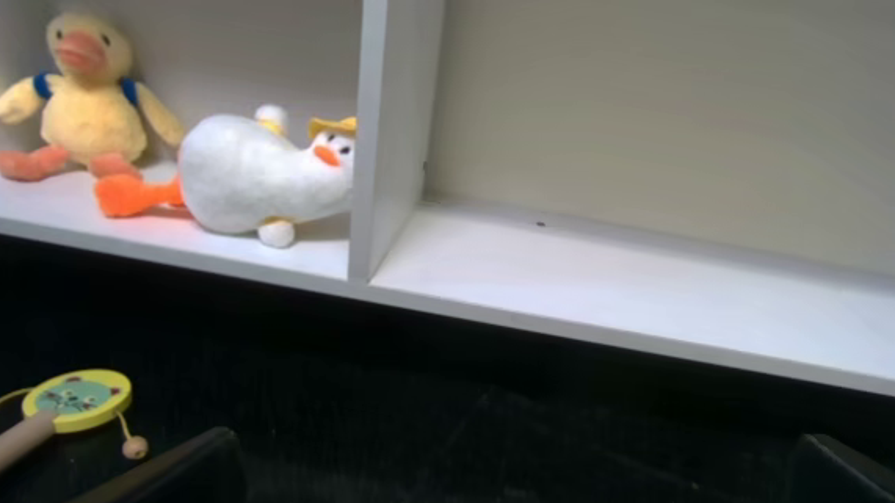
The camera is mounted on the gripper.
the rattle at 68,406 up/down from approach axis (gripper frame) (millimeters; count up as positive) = -122
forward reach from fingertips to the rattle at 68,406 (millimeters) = 143
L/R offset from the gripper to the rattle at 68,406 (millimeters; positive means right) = -240
